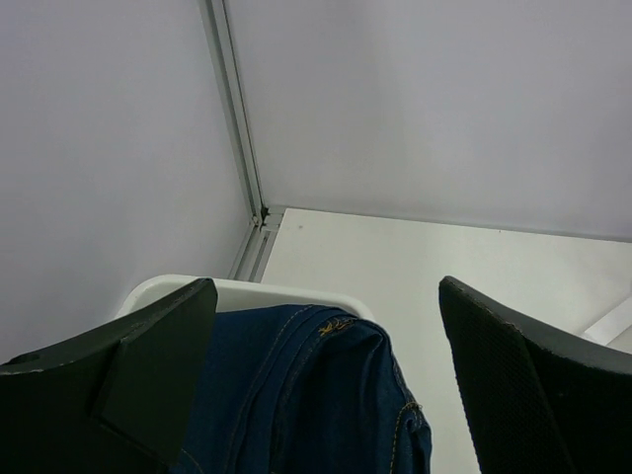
Operator: In the frame, is the white plastic bin @ x=235, y=295 left or right of the gripper jaws?
Robot: Left.
Operator: Which way along the left-right axis of the frame is the hand from the denim trousers @ x=301, y=392?
Robot: Right.
